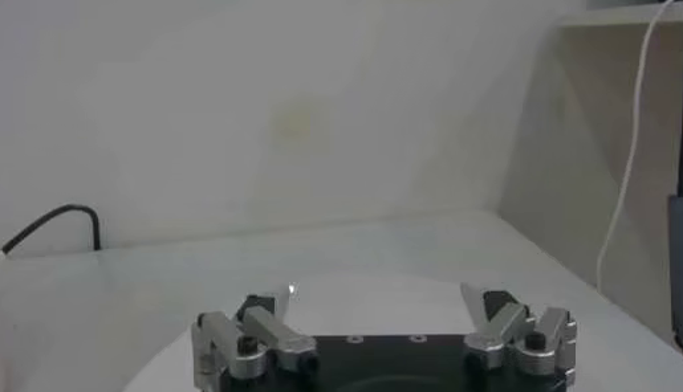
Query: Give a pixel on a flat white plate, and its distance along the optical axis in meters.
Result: (154, 380), 0.31 metres
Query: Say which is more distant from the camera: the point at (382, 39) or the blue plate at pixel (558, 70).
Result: Not visible
